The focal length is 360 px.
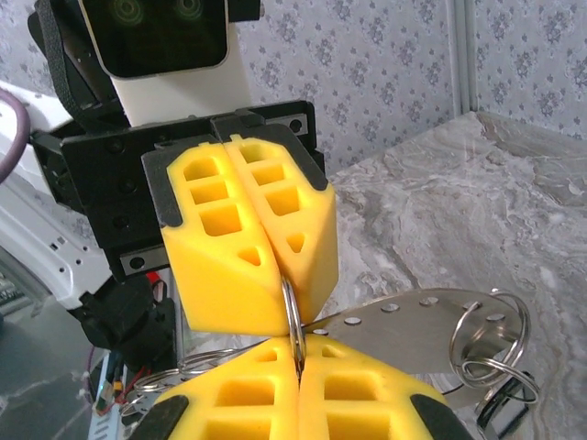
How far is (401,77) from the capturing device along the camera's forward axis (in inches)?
30.40

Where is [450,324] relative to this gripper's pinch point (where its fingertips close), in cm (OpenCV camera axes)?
(6.0, 0.5, 4.5)

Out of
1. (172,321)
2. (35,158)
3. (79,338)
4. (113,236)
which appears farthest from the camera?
(79,338)

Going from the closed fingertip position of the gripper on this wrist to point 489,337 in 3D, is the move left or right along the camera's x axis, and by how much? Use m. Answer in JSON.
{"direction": "right", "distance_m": 0.078}

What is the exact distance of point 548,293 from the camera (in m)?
0.396

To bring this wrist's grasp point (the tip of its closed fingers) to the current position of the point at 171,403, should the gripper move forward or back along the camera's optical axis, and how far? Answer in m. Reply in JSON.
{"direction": "back", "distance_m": 0.031}

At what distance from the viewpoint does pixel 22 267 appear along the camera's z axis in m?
0.384

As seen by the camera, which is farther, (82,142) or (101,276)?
(101,276)

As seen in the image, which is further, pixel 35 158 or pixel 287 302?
pixel 35 158

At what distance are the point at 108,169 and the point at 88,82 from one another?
83mm

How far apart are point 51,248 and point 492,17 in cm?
82.8

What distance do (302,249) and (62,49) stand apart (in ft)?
0.526

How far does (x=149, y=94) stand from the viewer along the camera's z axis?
137 mm

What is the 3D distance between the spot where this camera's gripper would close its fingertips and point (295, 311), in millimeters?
17

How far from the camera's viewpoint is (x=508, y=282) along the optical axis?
1.387 ft

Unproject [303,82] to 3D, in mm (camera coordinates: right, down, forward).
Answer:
(17, -276, 713)

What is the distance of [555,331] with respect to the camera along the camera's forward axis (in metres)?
0.361

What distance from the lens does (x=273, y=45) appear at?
0.665m

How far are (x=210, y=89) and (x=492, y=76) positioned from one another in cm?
79.1

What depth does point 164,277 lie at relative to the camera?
639mm

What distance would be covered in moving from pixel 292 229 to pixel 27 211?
1.314 ft

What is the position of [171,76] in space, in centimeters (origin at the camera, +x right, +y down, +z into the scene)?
(-4.7, -5.5, 13.5)

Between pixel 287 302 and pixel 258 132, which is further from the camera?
pixel 258 132

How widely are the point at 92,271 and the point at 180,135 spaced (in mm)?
346

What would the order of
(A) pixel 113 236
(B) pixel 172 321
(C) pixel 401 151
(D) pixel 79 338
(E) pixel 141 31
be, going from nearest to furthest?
1. (E) pixel 141 31
2. (A) pixel 113 236
3. (B) pixel 172 321
4. (D) pixel 79 338
5. (C) pixel 401 151

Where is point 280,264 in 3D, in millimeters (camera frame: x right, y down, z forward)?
(-4, 11, 88)

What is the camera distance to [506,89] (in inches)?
28.55
